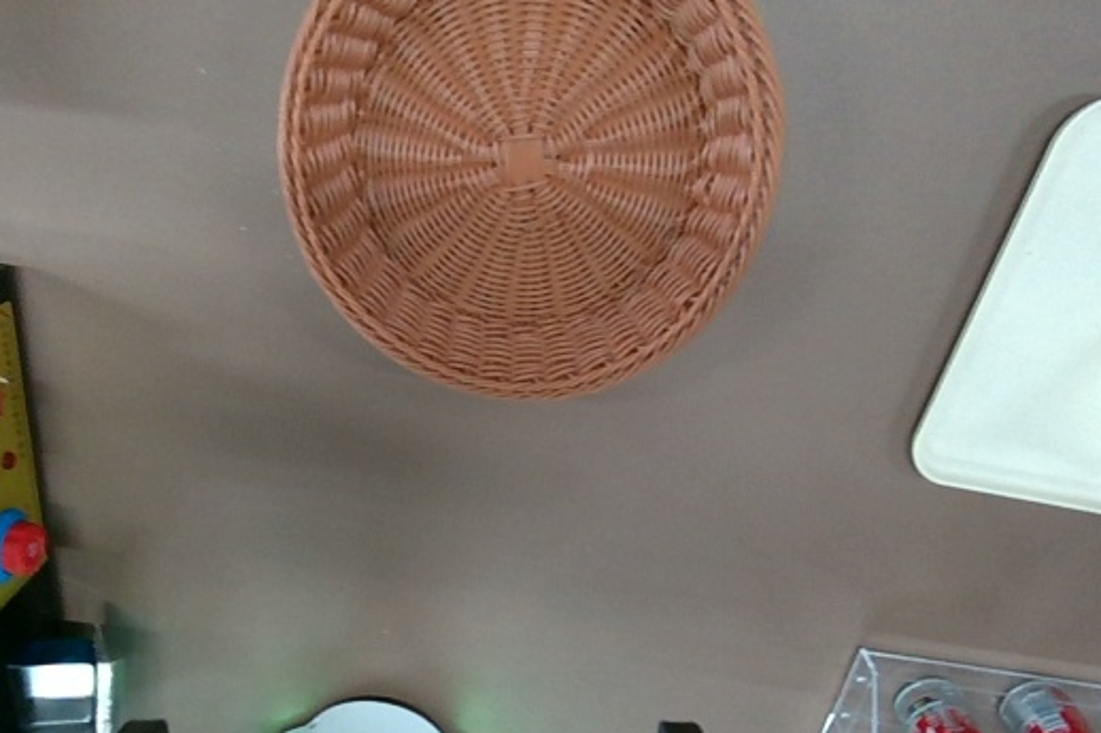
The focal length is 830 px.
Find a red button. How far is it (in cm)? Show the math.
Location: (24, 542)
Edge pixels: (24, 521), (24, 574)
Size in the image = 574 − 521 = 53 px
Real size ≈ 4.2 cm
Distance from the camera = focal length × real size / size in the image = 830 × 4.2 / 53 = 65.8 cm
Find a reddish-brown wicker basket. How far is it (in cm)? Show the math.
Location: (534, 134)
Edge pixels: (283, 173), (776, 173)
Size in the image = 776 − 283 = 493 px
Real size ≈ 29.2 cm
Distance from the camera = focal length × real size / size in the image = 830 × 29.2 / 493 = 49.2 cm
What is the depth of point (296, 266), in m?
0.58
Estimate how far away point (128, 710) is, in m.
0.81
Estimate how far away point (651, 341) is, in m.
0.53
